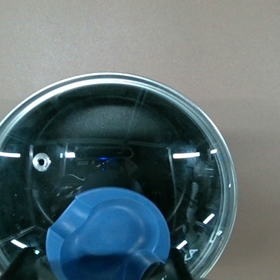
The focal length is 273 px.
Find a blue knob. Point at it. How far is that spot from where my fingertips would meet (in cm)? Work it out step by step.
Where the fingertips would meet: pixel (101, 257), depth ~ 16.4 cm
Blue knob: pixel (106, 243), depth ~ 13.6 cm
Ahead = object depth - fingertip depth = 13.6 - 16.4 = -2.8 cm
Right of the fingertips ~ 0.4 cm
Down from the fingertips ~ -1.8 cm
Total distance = sqrt(ahead**2 + right**2 + down**2) = sqrt((-2.8)**2 + 0.4**2 + (-1.8)**2) = 3.4 cm
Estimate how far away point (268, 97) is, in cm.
25.7
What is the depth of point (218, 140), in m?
0.17
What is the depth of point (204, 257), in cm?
18.2
